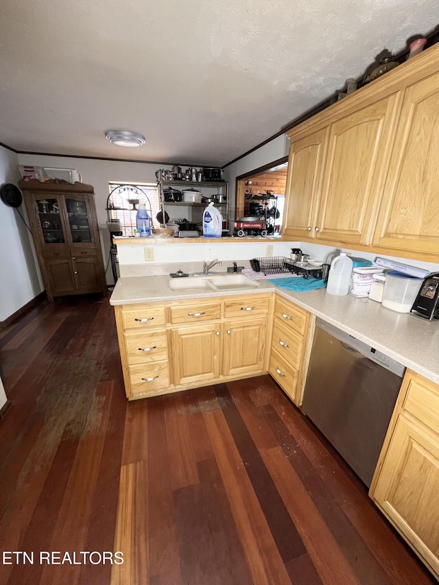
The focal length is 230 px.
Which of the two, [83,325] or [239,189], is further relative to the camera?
[239,189]

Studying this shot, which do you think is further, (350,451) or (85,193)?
(85,193)

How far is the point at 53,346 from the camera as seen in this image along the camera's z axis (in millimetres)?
2543

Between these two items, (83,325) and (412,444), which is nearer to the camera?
(412,444)

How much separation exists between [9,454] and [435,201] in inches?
108

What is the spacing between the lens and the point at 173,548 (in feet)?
3.34

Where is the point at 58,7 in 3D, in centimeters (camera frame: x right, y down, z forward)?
(-75, -134, 107)

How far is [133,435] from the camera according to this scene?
155 cm

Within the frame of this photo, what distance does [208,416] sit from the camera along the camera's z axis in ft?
5.57

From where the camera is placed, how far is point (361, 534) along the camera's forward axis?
1.08 metres

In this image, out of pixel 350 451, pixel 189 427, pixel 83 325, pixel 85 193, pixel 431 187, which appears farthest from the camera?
pixel 85 193

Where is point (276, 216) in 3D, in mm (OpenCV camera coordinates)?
(1009, -1341, 4016)

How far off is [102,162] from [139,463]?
172 inches

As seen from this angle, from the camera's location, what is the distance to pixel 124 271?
6.60 feet

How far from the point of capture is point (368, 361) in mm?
1128

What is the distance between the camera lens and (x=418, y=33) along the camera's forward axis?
1.21 metres

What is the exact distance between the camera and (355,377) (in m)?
1.21

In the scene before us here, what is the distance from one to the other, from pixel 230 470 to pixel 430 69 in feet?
7.41

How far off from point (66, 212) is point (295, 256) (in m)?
3.63

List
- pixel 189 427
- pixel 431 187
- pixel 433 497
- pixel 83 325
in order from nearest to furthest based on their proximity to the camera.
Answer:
1. pixel 433 497
2. pixel 431 187
3. pixel 189 427
4. pixel 83 325

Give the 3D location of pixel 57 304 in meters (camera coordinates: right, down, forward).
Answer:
(-2.65, 0.20, 3.73)

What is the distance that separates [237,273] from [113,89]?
175 centimetres

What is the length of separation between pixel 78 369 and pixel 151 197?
3461mm
